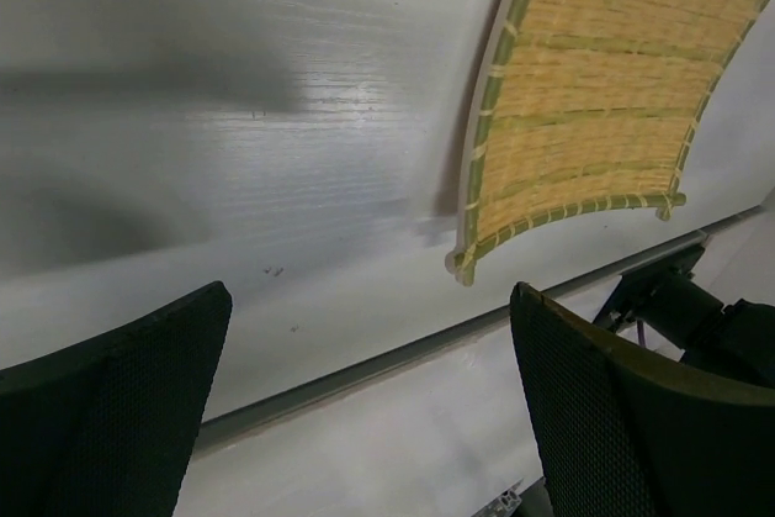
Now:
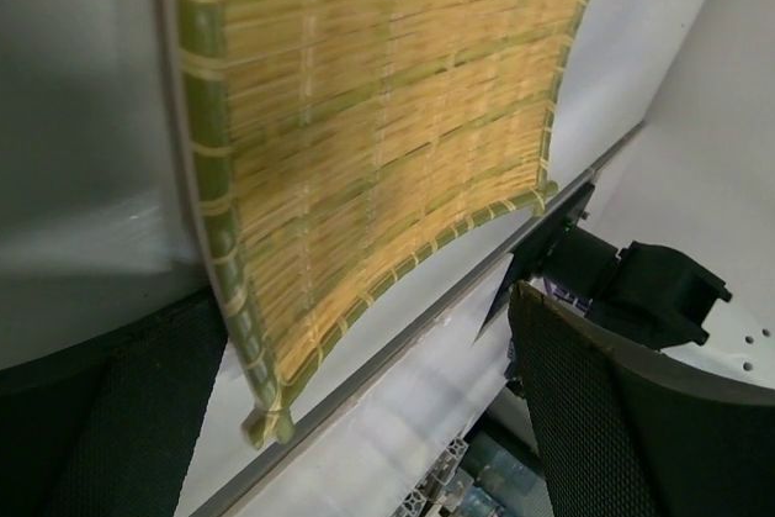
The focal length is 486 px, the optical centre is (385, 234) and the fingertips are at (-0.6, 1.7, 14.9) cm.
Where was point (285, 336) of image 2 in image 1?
[486, 205]
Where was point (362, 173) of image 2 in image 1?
[560, 107]
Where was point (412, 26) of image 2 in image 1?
[624, 7]
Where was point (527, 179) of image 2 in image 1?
[661, 183]
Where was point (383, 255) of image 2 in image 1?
[547, 191]
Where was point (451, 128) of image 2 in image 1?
[619, 107]
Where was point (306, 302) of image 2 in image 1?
[501, 190]
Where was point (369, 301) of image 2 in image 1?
[529, 224]
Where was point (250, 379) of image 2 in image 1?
[464, 219]
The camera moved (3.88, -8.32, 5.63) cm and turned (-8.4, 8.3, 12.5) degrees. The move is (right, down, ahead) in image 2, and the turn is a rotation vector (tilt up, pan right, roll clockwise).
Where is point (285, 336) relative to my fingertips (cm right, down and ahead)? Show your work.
In image 1: (486, 205)
Lens distortion: small
With the camera's turn undone = (486, 205) rotated by (8.4, -8.3, -12.5) degrees = (400, 120)
Parallax in y = 120 - 336 = -216 px
Pixels from centre = 120 - 234 = -114 px
Depth = (focal length · move down - pixels from centre · move ahead) / parallax = (486 · (-8.32) - (-114) · 5.63) / (-216) = (-4043.52 - (-641.82)) / (-216) = -3401.7 / (-216) = 15.7 cm
Right of the camera = (x - centre x) · depth / focal length = (285 - 385) · 15.7 / 486 = -3.2 cm
Down from the camera = (y - centre y) · depth / focal length = (336 - 234) · 15.7 / 486 = 3.3 cm
Offset = (right, down, depth) - fingertips = (-3.2, 3.3, 15.7) - (-0.6, 1.7, 14.9) = (-2.6, 1.6, 0.8) cm
If I closed now, would that point be between the fingertips? maybe
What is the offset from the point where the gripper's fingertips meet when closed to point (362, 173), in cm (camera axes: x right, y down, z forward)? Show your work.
In image 1: (560, 107)
Lens distortion: small
With the camera's turn undone = (560, 107) rotated by (8.4, -8.3, -12.5) degrees = (452, 5)
Parallax in y = 5 - 173 = -168 px
Pixels from centre = 5 - 234 = -229 px
Depth = (focal length · move down - pixels from centre · move ahead) / parallax = (486 · (-8.32) - (-229) · 5.63) / (-168) = (-4043.52 - (-1289.27)) / (-168) = -2754.25 / (-168) = 16.4 cm
Right of the camera = (x - centre x) · depth / focal length = (362 - 385) · 16.4 / 486 = -0.8 cm
Down from the camera = (y - centre y) · depth / focal length = (173 - 234) · 16.4 / 486 = -2.1 cm
Offset = (right, down, depth) - fingertips = (-0.8, -2.1, 16.4) - (-0.6, 1.7, 14.9) = (-0.2, -3.8, 1.5) cm
If I closed now, would that point be between the fingertips? no
